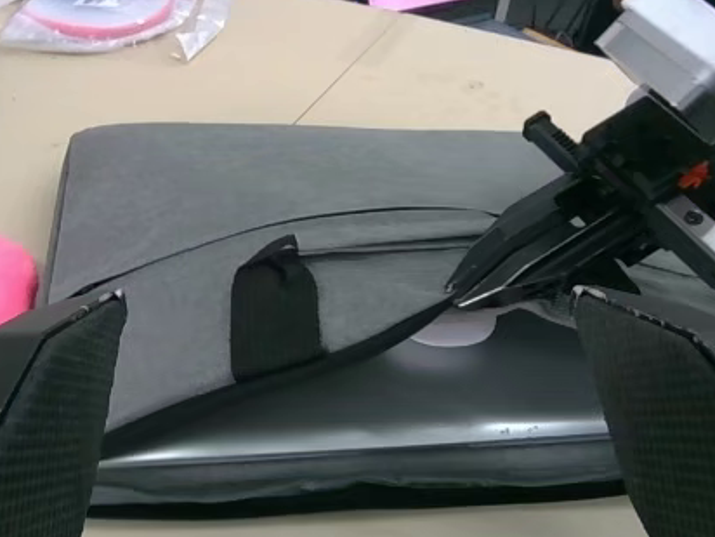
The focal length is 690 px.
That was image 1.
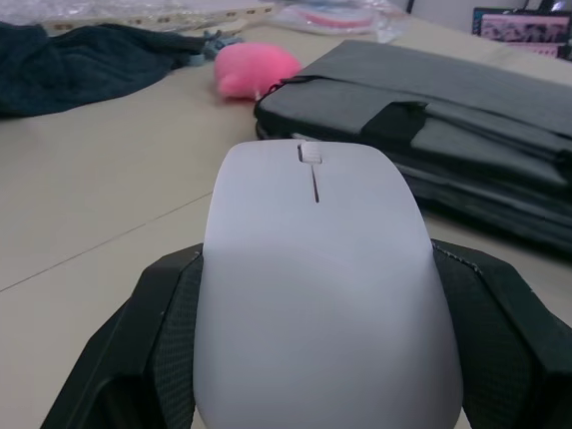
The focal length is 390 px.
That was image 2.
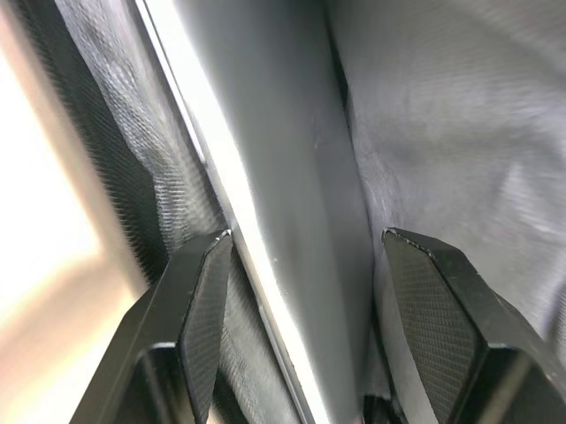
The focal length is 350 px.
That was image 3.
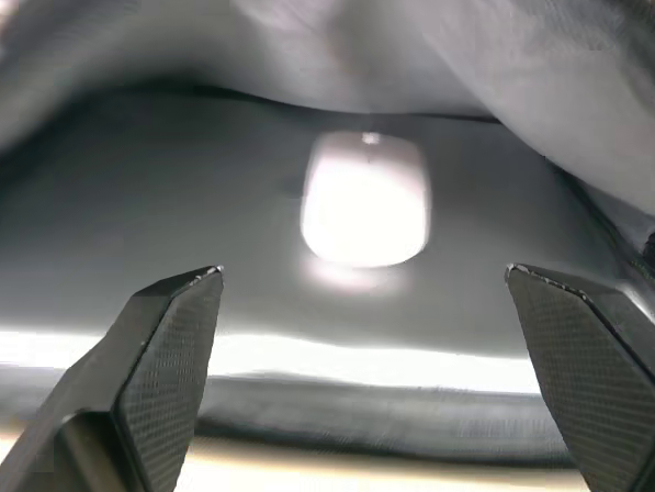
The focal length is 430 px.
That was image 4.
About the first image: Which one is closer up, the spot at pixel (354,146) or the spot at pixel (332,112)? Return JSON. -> {"answer": "spot at pixel (354,146)"}
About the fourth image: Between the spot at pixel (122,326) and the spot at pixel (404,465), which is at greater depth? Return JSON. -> {"answer": "spot at pixel (404,465)"}
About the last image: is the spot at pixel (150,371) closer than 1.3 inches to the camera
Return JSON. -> {"answer": false}
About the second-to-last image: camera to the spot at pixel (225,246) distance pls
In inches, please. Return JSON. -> {"answer_in": 3.7}
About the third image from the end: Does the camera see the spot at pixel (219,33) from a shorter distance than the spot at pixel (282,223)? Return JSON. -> {"answer": false}
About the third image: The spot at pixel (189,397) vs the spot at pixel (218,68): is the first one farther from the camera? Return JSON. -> {"answer": false}
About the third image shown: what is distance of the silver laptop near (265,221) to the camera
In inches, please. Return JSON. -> {"answer_in": 4.2}
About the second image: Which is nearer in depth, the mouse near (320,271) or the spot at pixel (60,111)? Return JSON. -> {"answer": "mouse near (320,271)"}
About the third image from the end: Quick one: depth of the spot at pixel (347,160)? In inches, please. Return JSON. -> {"answer_in": 4.8}
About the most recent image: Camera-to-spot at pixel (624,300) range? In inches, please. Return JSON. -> {"answer_in": 2.9}
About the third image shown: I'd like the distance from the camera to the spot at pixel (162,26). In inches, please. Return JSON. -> {"answer_in": 3.2}
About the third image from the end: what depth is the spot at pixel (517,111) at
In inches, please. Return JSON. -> {"answer_in": 13.4}
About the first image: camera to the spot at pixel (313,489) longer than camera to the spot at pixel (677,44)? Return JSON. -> {"answer": true}
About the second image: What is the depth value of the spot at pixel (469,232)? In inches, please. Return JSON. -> {"answer_in": 11.2}
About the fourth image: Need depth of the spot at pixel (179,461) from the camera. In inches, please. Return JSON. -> {"answer_in": 2.9}
